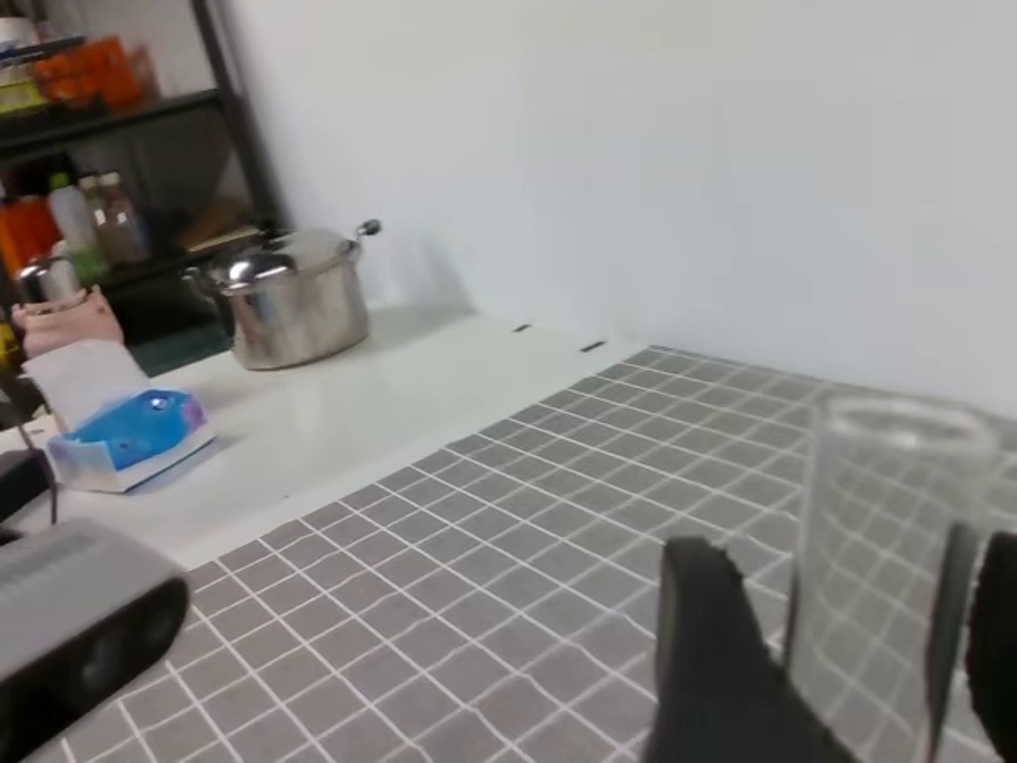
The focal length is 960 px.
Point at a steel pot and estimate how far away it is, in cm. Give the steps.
Position in the image: (288, 294)
Edges: (280, 235), (295, 365)
Apparent size = sqrt((295 - 280)^2 + (365 - 235)^2) = 131 px
True size ≈ 18.4 cm
Depth = focal length * true size / apparent size = 960 * 18.4 / 131 = 134.8 cm
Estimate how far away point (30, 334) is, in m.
1.14
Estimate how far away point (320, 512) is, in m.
0.83
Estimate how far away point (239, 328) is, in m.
1.29
